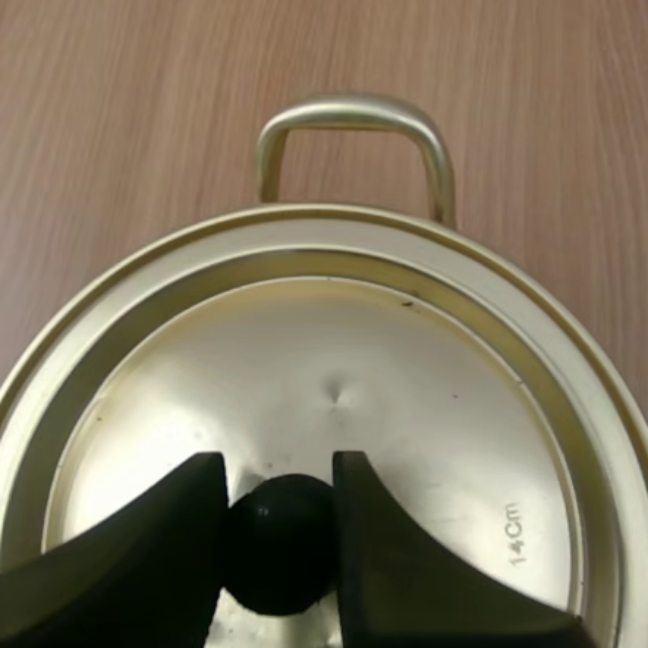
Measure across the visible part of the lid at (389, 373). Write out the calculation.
True size ~ 14.6 cm
Endpoints: (47, 326), (636, 408)
Size in the image = sqrt((636 - 47)**2 + (408 - 326)**2) = 595 px
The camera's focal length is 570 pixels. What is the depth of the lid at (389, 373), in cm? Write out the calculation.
Distance from the camera = focal length * true size / size in the image = 570 * 14.6 / 595 = 14.0 cm
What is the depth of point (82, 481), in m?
0.15
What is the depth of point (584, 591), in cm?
13.2
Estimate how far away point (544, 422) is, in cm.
13.9
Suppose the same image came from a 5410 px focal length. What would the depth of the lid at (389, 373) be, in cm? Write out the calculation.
Distance from the camera = focal length * true size / size in the image = 5410 * 14.6 / 595 = 132.7 cm
